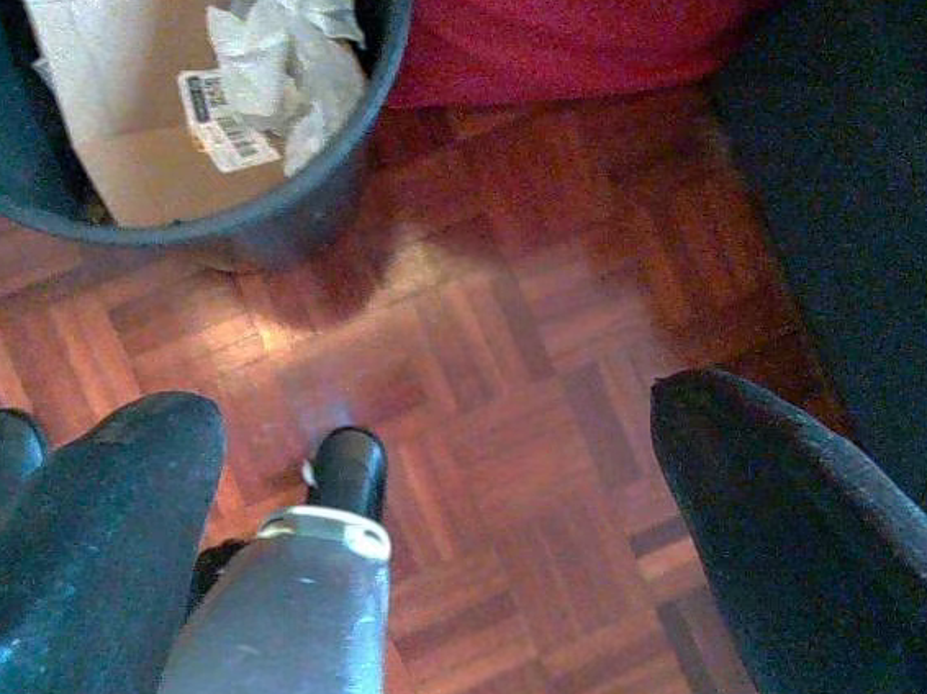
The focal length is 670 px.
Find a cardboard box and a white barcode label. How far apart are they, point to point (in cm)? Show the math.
Cardboard box: at (118, 40), depth ~ 45.4 cm
White barcode label: at (235, 146), depth ~ 49.0 cm
Difference in the image plane ~ 9.2 cm
Depth difference = 49.0 - 45.4 = 3.6 cm
Distance = sqrt(difference in the image plane**2 + depth difference**2) = sqrt(9.2**2 + 3.6**2) = 9.9 cm
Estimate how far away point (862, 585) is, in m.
0.06
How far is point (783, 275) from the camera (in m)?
0.67
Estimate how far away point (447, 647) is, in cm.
65.6
